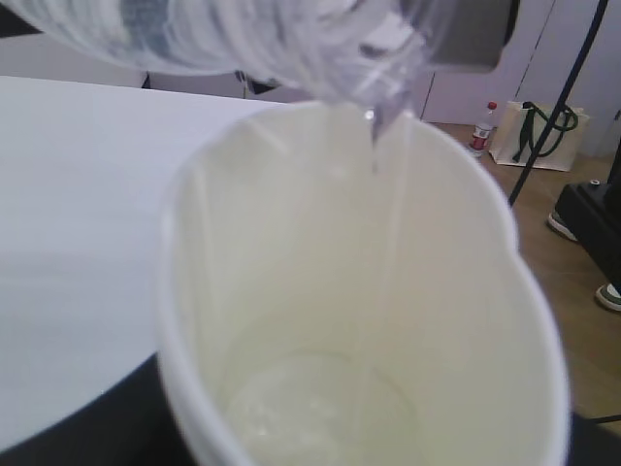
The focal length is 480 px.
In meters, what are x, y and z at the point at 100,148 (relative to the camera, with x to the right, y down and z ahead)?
(-0.157, -0.052, 0.360)

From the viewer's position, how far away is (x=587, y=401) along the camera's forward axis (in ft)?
3.793

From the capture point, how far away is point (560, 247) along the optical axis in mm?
1651

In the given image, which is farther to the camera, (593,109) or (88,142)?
(593,109)

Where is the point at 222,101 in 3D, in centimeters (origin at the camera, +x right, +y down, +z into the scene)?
(-8.4, -11.0, 45.6)

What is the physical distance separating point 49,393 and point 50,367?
0.014 metres

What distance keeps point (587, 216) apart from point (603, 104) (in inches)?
87.73

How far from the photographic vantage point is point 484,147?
6.818 ft

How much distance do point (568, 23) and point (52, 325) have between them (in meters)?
2.306

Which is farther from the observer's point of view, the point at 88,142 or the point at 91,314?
the point at 88,142

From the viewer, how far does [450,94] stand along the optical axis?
2.163 meters

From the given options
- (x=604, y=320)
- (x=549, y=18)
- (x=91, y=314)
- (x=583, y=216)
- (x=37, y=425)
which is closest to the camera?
(x=37, y=425)

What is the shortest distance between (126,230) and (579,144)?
221.2 centimetres

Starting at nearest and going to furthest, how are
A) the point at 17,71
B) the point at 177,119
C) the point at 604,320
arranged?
the point at 177,119
the point at 17,71
the point at 604,320

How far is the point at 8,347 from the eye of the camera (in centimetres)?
21.9

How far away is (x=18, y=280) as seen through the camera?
0.822 feet

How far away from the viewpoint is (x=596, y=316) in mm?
1396

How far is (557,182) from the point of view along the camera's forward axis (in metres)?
2.018

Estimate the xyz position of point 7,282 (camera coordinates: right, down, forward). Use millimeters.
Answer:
(-156, 34, 248)

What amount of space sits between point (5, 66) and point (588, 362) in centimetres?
144.3

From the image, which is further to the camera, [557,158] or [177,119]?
[557,158]

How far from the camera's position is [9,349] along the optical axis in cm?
21.9

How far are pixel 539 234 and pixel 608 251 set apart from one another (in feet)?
4.911
